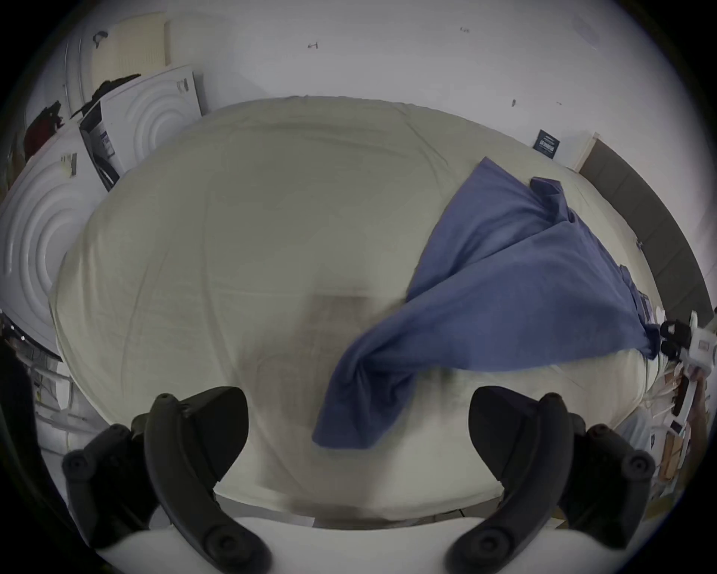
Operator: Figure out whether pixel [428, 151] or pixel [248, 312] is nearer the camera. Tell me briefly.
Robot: Pixel [248, 312] is the nearer one.
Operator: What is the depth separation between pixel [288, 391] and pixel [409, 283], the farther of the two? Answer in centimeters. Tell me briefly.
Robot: 5.2 cm more distance.
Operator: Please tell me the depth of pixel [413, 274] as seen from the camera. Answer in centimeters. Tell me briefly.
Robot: It's roughly 19.7 cm from the lens.
